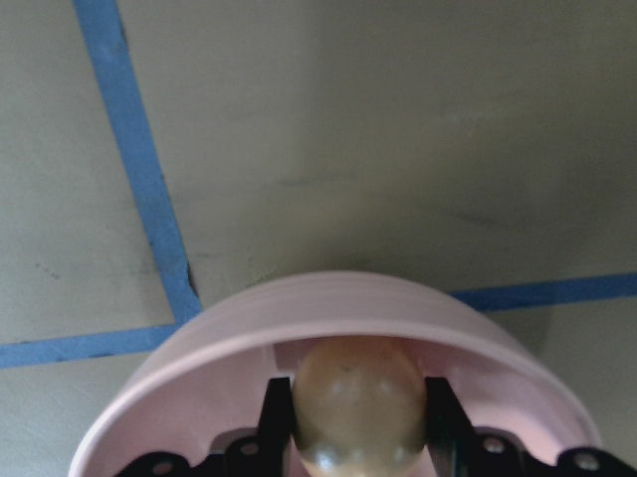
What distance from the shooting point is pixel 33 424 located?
17.3cm

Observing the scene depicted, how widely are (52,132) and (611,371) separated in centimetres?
20.4

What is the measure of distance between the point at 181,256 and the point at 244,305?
0.047m

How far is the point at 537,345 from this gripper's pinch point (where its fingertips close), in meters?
0.068

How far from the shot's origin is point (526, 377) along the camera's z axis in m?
0.125

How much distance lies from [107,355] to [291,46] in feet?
0.387

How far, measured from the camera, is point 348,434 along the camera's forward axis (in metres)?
0.128

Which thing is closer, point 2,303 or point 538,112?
point 538,112

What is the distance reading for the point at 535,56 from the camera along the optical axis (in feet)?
0.392

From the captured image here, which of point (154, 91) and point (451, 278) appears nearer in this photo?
point (154, 91)

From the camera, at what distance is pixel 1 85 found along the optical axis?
0.117 m

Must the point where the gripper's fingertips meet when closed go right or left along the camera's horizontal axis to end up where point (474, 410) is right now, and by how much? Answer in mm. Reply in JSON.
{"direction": "right", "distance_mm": 37}

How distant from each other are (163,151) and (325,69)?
49 mm

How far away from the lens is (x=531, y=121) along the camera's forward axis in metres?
0.127

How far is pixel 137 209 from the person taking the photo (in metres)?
0.134

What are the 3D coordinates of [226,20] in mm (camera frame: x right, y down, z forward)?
(-24, -53, 113)

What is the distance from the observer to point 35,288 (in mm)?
145

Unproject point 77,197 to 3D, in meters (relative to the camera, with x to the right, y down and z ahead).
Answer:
(-0.070, -0.012, 0.132)

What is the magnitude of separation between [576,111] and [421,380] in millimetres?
88

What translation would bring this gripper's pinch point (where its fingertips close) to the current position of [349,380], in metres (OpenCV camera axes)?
(-0.004, -0.018, -0.031)

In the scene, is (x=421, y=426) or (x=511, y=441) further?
(x=421, y=426)

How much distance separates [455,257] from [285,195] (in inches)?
2.27

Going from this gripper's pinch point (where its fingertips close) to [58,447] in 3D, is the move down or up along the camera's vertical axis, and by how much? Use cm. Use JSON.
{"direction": "down", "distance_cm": 2.4}

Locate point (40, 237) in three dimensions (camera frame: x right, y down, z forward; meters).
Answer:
(-0.084, 0.000, 0.137)

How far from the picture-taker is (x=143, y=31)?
0.113m
